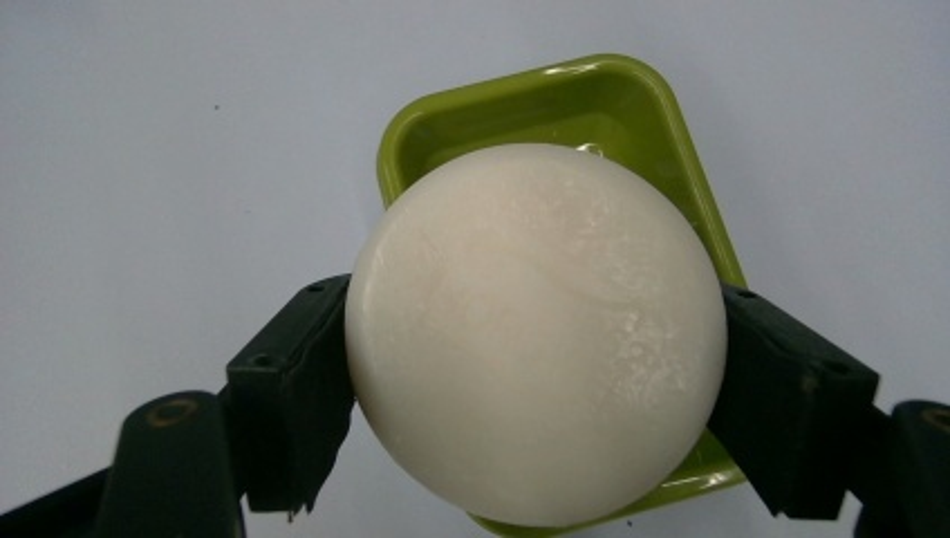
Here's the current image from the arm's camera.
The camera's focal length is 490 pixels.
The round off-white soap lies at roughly 72 mm from the camera.
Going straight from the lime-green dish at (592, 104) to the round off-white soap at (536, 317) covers 111 mm.
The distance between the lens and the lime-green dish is 160 mm.
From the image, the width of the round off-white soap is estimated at 59 mm.
